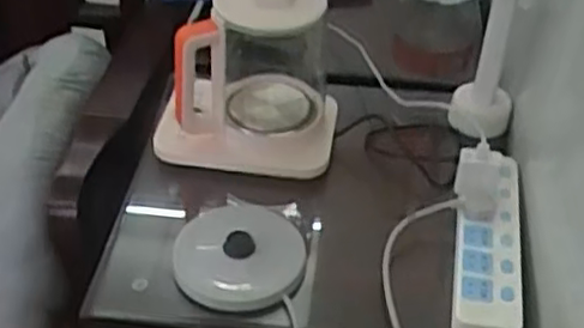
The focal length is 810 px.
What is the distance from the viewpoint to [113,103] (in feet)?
5.151

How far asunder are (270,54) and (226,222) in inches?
10.95

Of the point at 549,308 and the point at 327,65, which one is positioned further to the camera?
the point at 327,65

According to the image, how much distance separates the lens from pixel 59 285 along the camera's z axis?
108.5 centimetres

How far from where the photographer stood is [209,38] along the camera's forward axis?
92.5 cm

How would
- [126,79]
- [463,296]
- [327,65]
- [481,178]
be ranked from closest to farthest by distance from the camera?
[463,296], [481,178], [327,65], [126,79]

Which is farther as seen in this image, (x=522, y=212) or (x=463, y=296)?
(x=522, y=212)

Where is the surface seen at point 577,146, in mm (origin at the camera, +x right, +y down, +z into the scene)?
(359, -22, 1019)

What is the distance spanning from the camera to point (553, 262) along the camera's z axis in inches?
39.37

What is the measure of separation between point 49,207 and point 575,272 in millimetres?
681

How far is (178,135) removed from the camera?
103.3 centimetres

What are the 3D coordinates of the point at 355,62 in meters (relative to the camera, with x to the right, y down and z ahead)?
(0.096, -0.153, 1.230)

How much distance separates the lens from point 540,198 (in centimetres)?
101.6

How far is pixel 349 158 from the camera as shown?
3.732 ft

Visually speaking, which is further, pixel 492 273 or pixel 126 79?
pixel 126 79

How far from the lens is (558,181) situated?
101.6 centimetres

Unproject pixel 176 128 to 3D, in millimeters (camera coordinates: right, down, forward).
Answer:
(-148, -45, 1037)

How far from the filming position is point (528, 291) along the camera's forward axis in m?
0.860

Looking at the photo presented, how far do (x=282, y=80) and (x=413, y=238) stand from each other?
0.959ft

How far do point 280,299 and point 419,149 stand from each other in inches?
13.41

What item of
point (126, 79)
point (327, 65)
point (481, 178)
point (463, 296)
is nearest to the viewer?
point (463, 296)

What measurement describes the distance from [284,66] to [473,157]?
0.323m

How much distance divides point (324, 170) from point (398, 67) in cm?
51.5
